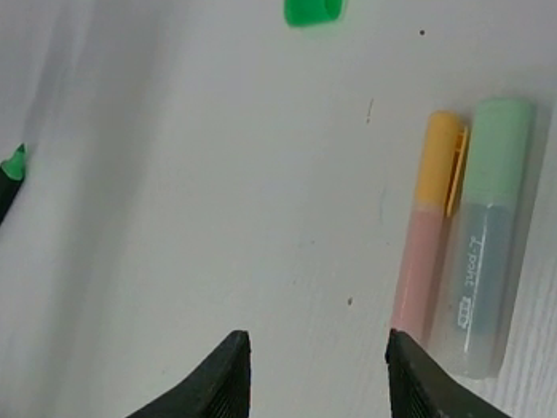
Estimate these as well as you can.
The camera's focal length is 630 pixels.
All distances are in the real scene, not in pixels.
how far away is the spot at x=316, y=224 from the spot at x=130, y=300
Roughly 16.3 cm.
What's the distance from my viewpoint to the spot at x=165, y=367?
Roughly 39.1 cm.
What distance is there between the spot at x=265, y=47 and the spot at x=299, y=31?
Roughly 2.6 cm.
Has the spot at x=535, y=5 got more than 11 cm of space between it and the camera? Reply YES or NO.
YES.
Which object, the spot at x=130, y=300 or the spot at x=321, y=160, has more distance to the camera?
The spot at x=130, y=300.
